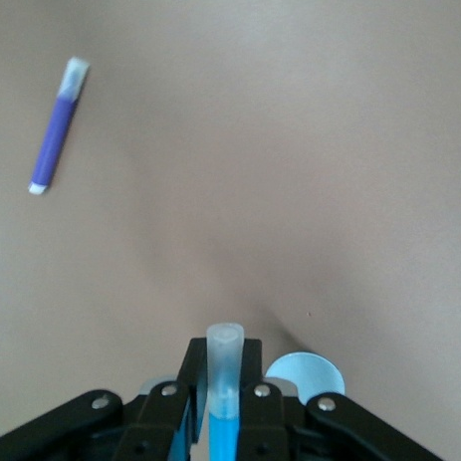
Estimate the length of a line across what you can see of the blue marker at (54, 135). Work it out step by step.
Actual size ≈ 13.6 cm
Edges: (35, 193), (80, 59)
Size in pixels = √((80 - 35)² + (193 - 59)²) = 141 px
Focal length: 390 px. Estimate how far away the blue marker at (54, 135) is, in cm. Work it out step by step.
Depth = focal length × actual size / size in pixels = 390 × 13.6 / 141 = 37.6 cm
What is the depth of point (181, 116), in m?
0.353
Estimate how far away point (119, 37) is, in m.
0.346
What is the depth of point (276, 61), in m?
0.334
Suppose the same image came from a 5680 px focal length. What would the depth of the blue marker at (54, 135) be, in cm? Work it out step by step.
Depth = focal length × actual size / size in pixels = 5680 × 13.6 / 141 = 547.9 cm
